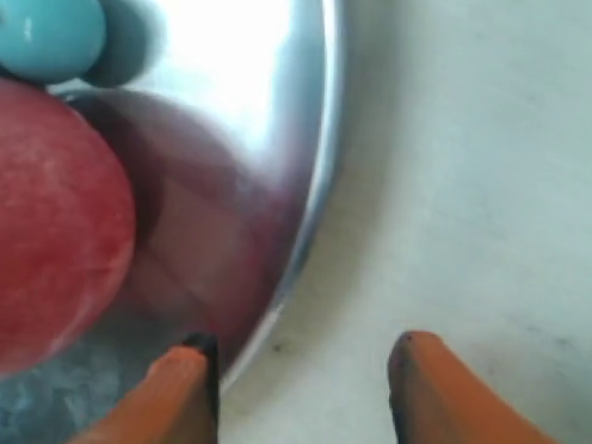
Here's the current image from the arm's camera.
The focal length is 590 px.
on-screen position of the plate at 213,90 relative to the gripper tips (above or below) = Above.
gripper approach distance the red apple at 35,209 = 0.029 metres.
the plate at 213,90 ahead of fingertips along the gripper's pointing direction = 0.065 metres.
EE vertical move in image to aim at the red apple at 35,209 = Up.
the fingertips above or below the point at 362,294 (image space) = Below.
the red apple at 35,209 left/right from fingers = 0.064 metres left.
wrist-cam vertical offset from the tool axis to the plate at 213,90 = 0.049 metres up.
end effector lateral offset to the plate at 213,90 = 0.027 metres left.
